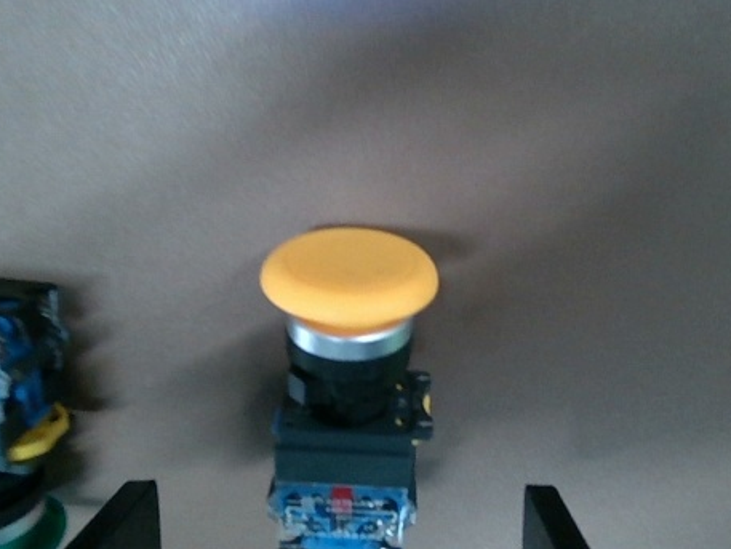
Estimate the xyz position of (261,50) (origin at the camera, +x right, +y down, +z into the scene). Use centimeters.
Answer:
(-2.4, -5.1, 14.1)

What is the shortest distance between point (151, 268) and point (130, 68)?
1.97 inches

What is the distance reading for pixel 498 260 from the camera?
15.7 cm

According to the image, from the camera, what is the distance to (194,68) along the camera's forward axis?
144 millimetres

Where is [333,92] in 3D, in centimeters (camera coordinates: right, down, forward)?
(-0.7, -4.2, 14.4)

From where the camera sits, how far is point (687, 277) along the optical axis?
0.510ft

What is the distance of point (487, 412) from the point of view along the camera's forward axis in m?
0.175

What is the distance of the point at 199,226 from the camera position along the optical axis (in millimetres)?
159

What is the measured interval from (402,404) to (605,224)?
6.7 cm

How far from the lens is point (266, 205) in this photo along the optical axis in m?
0.155

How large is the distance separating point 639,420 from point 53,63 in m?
0.177

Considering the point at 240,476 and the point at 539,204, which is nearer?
the point at 539,204

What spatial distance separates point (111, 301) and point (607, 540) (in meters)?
0.164

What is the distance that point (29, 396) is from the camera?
0.159 metres

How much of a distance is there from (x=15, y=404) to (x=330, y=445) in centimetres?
7.9

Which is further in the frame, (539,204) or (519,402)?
(519,402)

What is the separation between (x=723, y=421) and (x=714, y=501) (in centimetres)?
2.9

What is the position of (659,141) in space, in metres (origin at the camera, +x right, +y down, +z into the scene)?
(0.070, -0.031, 0.143)

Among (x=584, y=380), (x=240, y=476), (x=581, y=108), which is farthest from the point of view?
(x=240, y=476)

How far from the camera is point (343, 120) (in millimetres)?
146

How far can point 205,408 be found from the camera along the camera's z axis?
18.0cm

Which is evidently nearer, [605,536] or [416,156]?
[416,156]

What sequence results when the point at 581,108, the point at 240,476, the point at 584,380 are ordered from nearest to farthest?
1. the point at 581,108
2. the point at 584,380
3. the point at 240,476
